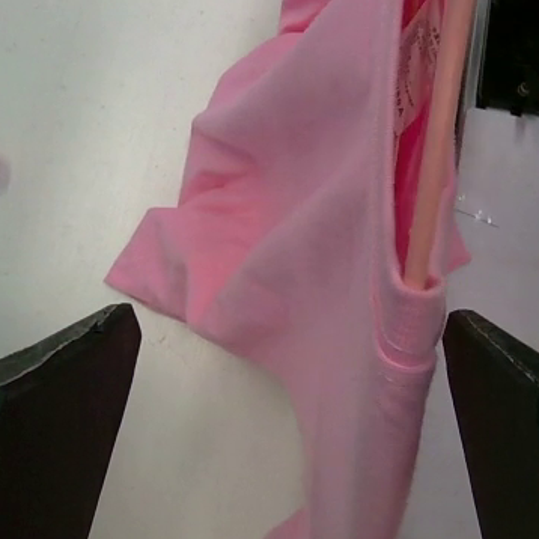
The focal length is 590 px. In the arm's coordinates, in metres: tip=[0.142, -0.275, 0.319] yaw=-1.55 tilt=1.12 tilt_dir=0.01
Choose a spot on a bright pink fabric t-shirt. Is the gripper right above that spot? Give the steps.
Bright pink fabric t-shirt: pixel (205, 268)
Spot straight below the gripper: (292, 373)
Offset right in the picture ≈ -0.064 m
Offset up in the picture ≈ 0.073 m
Picture right, in the arm's axes = (cos(yaw), sin(yaw)) = (cos(-1.55), sin(-1.55)) = (0.021, -1.000)
Picture up, in the arm's axes = (-sin(yaw), cos(yaw)) = (1.000, 0.021)
Move = offset right * picture right + offset up * picture up = -0.064 * (0.021, -1.000) + 0.073 * (1.000, 0.021) = (0.072, 0.066) m
Goal = tip + move = (0.142, -0.275) + (0.072, 0.066) = (0.214, -0.209) m
Distance to move = sqrt(0.072^2 + 0.066^2) = 0.098 m
Lined up (within 0.02 m)? 0.098 >= 0.02, so no
